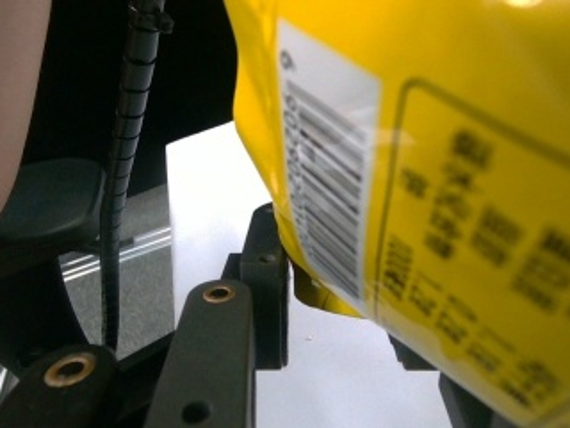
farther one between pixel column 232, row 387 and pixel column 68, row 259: pixel column 68, row 259
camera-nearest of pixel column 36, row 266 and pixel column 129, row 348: pixel column 36, row 266
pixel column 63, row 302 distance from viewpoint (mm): 301
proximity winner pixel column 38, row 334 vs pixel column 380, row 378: pixel column 380, row 378
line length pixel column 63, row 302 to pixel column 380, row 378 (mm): 245
